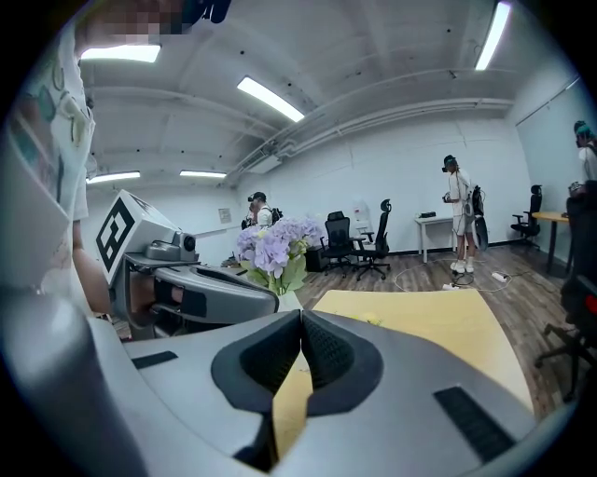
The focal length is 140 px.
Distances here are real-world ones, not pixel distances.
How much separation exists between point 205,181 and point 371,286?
5.933m

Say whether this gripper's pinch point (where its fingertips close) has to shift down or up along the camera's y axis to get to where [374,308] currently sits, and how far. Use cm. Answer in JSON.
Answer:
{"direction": "down", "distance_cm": 20.8}

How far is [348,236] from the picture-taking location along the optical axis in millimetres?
2961

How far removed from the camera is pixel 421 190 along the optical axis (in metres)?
2.437

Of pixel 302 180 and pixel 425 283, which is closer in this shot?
pixel 425 283

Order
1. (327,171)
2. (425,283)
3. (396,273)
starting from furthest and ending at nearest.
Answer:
(327,171) > (396,273) > (425,283)

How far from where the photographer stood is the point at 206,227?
468.5 centimetres

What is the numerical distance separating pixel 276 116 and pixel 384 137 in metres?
2.680

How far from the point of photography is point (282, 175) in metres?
4.343

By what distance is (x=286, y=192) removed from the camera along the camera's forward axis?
437.2 centimetres

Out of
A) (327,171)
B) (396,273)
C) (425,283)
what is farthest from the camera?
(327,171)

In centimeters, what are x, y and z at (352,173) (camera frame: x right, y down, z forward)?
(125.3, -164.5, 320.8)

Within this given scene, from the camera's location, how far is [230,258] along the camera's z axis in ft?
17.298

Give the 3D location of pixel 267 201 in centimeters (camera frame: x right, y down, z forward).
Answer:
(-122.8, -138.4, 491.6)

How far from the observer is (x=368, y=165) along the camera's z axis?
9.687 feet

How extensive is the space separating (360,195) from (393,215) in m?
0.906

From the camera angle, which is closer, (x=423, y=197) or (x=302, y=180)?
(x=423, y=197)

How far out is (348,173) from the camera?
10.687 ft

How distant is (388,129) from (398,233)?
2468 mm

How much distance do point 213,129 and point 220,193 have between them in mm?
2987

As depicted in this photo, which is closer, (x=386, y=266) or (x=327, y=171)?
(x=386, y=266)

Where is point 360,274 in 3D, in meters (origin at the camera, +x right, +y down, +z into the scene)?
(1.035, 0.602, 2.344)

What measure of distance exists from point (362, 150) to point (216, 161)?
4312mm

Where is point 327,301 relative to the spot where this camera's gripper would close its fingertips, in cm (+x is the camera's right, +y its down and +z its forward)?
(12.4, 22.0, 48.9)

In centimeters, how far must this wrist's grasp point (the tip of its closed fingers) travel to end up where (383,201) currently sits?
236.9

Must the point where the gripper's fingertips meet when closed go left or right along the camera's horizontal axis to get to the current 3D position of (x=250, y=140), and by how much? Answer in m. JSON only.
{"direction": "left", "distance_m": 1.451}

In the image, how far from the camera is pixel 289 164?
13.514ft
